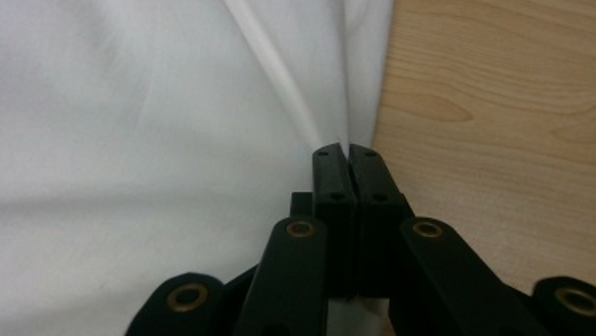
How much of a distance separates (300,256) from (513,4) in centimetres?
15.5

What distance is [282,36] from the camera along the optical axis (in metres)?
0.128

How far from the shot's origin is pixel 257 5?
13.6cm

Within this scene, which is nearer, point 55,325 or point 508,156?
point 55,325

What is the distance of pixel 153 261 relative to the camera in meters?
0.092

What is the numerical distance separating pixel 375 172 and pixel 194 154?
0.172 ft

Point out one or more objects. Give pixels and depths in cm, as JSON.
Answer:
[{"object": "cloth", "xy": [132, 88], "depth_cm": 11.7}]

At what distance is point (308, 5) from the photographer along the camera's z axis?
0.135 meters

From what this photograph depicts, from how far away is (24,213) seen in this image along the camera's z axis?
96 mm

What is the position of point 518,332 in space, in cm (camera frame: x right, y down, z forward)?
(3.0, 2.2, 4.7)

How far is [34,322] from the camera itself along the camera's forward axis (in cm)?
8.5

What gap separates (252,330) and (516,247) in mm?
91

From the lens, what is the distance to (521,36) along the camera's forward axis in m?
0.141

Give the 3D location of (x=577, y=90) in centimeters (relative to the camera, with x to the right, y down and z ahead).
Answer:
(10.7, -3.0, 12.8)

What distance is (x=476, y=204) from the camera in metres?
0.110

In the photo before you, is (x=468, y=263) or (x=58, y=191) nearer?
(x=468, y=263)

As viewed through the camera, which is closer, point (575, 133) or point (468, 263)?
point (468, 263)

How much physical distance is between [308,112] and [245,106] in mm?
20
